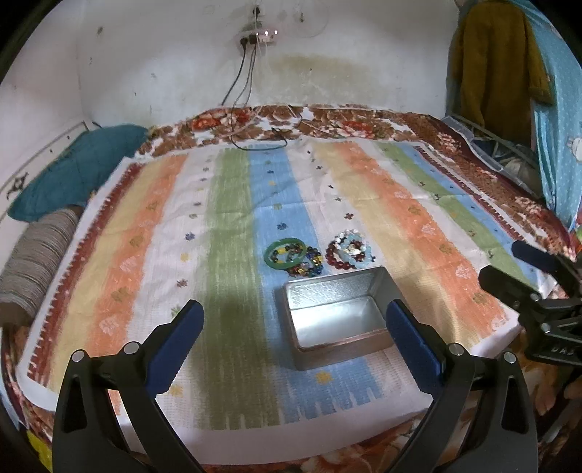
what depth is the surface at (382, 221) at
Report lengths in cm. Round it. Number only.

46

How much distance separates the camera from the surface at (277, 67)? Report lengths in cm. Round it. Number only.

81

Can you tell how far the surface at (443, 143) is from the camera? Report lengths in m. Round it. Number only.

0.91

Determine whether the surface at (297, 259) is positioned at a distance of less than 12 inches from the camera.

Nope.

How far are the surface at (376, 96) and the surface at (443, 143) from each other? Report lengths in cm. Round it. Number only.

44

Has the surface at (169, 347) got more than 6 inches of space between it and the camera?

Nope.

